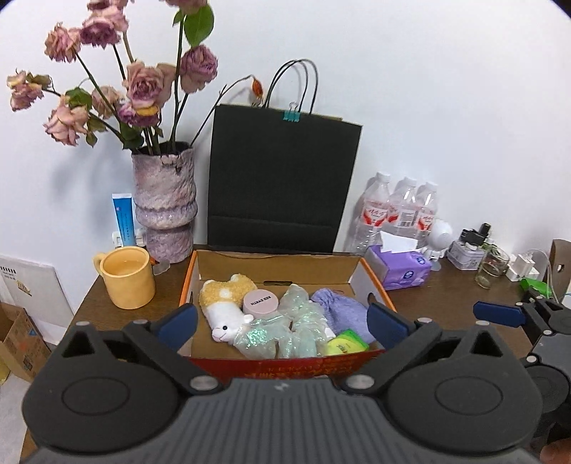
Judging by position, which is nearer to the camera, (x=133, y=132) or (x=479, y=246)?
(x=133, y=132)

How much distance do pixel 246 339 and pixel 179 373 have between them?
29.2cm

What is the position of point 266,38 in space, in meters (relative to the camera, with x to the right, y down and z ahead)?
(-0.032, -0.399, 0.418)

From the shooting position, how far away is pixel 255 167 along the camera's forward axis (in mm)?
443

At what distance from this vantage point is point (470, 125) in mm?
526

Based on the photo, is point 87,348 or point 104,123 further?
point 104,123

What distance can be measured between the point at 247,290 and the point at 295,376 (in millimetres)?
164

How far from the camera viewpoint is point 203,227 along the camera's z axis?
60.6cm

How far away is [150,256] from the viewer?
0.533m

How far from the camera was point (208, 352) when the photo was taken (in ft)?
1.204

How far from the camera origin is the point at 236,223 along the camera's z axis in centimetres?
48.9

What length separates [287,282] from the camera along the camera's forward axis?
1.750ft

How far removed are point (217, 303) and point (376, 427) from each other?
0.373 meters

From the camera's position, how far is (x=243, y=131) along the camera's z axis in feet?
1.355

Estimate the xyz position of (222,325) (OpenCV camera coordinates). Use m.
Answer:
(-0.087, 0.124, 0.366)

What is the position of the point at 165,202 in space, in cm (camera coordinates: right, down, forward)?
(-21.5, -6.9, 45.2)

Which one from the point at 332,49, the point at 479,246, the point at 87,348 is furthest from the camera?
the point at 479,246

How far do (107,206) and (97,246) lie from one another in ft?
0.464

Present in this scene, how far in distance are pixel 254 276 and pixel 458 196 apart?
0.598 meters

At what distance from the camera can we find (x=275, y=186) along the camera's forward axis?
18.13 inches

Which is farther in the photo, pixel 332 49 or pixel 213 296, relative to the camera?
pixel 332 49

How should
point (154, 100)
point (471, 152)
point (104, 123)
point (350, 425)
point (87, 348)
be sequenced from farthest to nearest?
1. point (471, 152)
2. point (104, 123)
3. point (154, 100)
4. point (87, 348)
5. point (350, 425)

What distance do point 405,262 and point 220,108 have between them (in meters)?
0.478
